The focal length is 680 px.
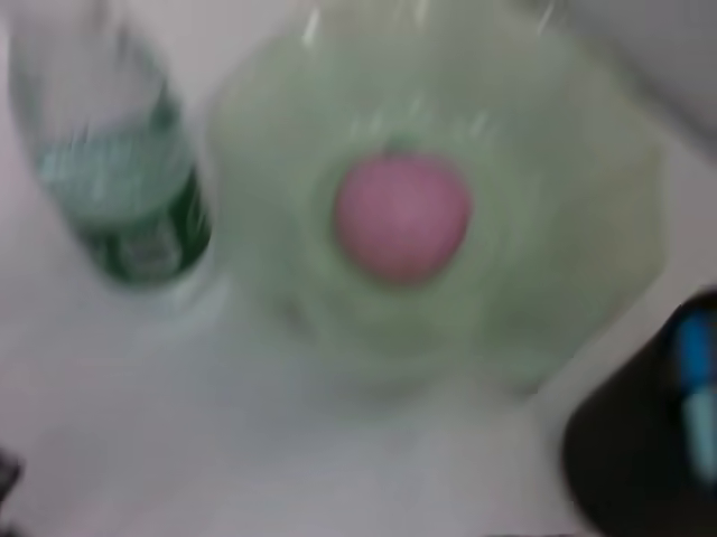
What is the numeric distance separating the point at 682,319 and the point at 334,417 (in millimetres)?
161

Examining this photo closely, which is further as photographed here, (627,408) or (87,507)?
(87,507)

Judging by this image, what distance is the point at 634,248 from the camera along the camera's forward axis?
378mm

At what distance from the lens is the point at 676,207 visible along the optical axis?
15.51 inches

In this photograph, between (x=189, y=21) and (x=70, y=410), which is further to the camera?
(x=189, y=21)

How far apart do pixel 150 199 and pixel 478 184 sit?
0.197 metres

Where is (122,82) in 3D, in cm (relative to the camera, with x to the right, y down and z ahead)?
(-8.4, -6.5, 23.5)

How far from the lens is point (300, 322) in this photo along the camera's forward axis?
349 mm

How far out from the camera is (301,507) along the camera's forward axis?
30.6 centimetres

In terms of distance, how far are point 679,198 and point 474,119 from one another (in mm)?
128

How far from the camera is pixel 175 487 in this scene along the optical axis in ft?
1.011

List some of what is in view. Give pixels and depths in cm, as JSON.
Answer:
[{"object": "bottle", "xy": [118, 180], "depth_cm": 25.3}, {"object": "holder", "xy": [644, 459], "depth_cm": 24.9}, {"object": "plate", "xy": [583, 168], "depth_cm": 37.3}]

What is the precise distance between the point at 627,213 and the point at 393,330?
0.154 metres

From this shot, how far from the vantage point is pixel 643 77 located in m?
0.418

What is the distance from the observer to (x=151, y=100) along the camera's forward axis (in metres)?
0.249

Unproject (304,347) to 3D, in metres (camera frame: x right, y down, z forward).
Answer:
(-0.031, 0.039, 0.342)

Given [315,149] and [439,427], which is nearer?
[439,427]

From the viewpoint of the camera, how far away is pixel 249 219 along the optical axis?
1.093 ft
